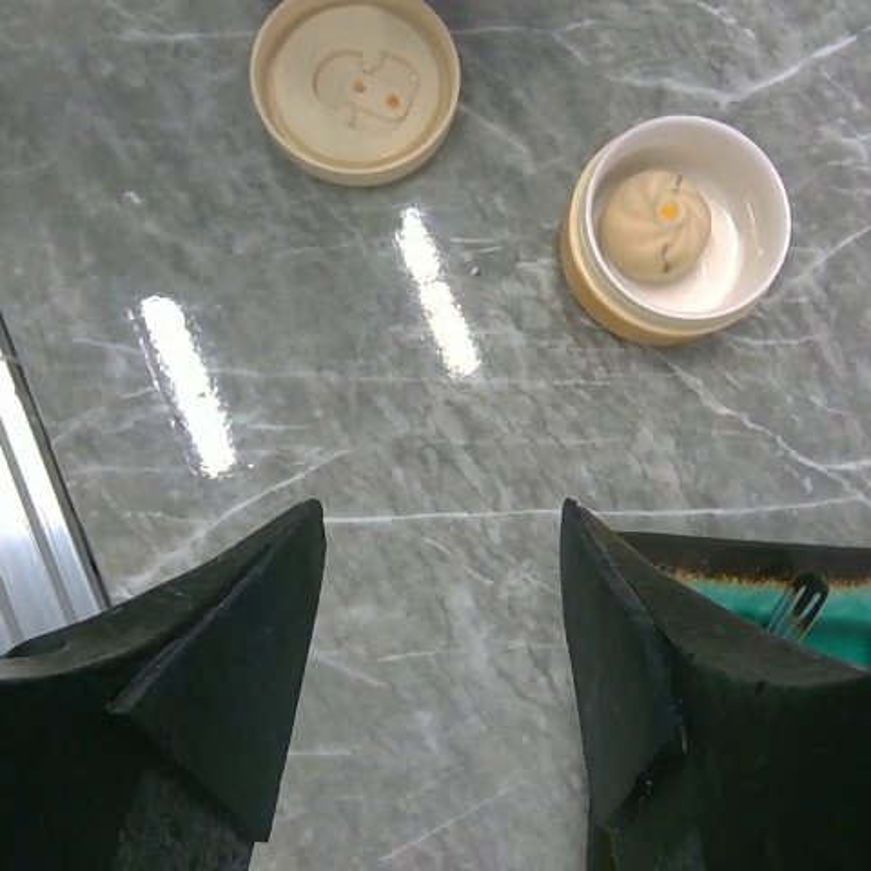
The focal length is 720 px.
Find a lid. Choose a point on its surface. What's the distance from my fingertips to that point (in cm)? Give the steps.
Where the fingertips would meet: at (437, 520), depth ≈ 14.9 cm
Lid: at (354, 80), depth ≈ 41.0 cm
Ahead = object depth - fingertip depth = 41.0 - 14.9 = 26.1 cm
Right of the fingertips ≈ -5.7 cm
Down from the fingertips ≈ -22.2 cm
Straight-line distance = √(ahead² + right² + down²) = √(26.1² + (-5.7)² + (-22.2)²) = 34.7 cm
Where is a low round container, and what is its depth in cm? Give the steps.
Position in the image: (714, 155)
Edges: (579, 184), (771, 280)
Apparent size = √((771 - 579)² + (280 - 184)²) = 215 px
Physical size ≈ 11.1 cm
Depth = focal length × physical size / apparent size = 720 × 11.1 / 215 = 37.2 cm
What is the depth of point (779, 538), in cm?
41.2
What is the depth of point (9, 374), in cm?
39.0
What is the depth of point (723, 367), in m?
0.418
